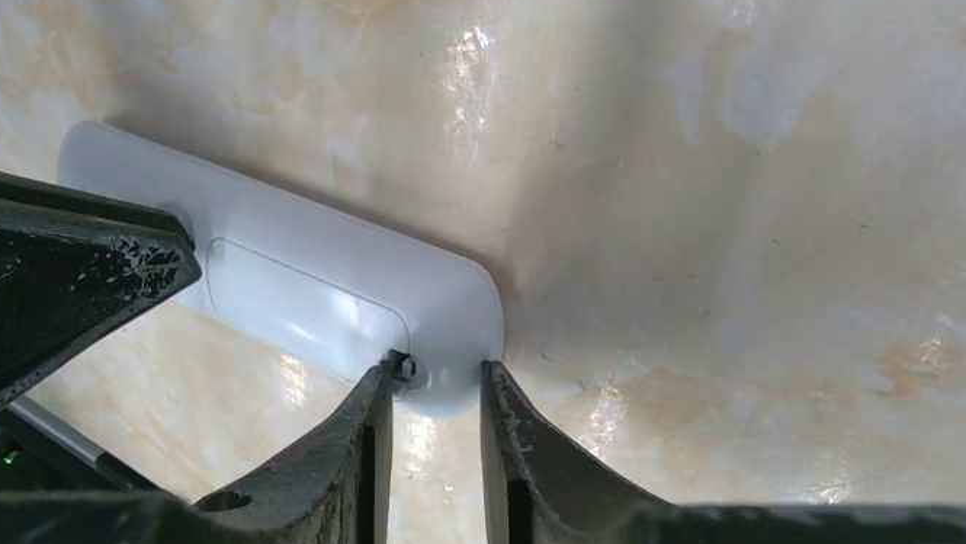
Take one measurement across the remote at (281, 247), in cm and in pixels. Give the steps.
Actual size ≈ 3.9 cm
Edge pixels: (245, 333), (303, 198)
Size in pixels = sqrt((303 - 245)^2 + (333 - 198)^2) = 147 px
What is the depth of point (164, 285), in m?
0.15
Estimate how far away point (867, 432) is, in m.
0.12
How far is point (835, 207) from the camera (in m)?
0.10
